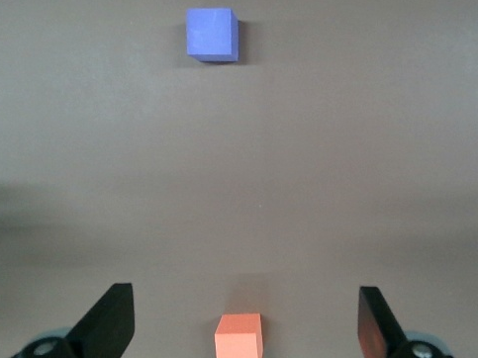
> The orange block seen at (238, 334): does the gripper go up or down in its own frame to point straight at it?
Down.
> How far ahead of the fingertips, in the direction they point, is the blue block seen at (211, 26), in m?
Approximately 0.367 m.
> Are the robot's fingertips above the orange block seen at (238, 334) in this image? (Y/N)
Y.
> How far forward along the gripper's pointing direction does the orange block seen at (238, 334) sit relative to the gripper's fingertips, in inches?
Approximately 14.2 in.
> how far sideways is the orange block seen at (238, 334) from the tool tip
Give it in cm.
Left: 3.9 cm.
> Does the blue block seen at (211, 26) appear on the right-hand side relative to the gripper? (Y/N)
N.
